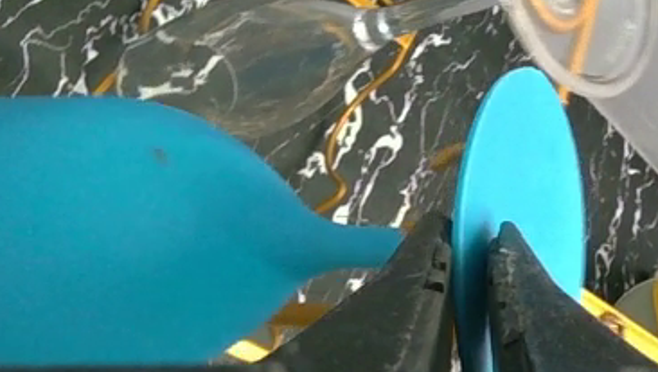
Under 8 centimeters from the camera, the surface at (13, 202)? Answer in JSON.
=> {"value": false}
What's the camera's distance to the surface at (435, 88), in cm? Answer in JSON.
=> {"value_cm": 62.2}
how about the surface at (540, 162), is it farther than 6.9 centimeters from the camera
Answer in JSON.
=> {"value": true}
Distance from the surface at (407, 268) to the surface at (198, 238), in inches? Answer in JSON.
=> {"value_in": 2.5}
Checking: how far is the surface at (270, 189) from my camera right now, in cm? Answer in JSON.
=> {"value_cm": 17.7}
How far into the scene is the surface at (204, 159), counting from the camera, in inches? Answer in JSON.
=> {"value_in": 6.9}
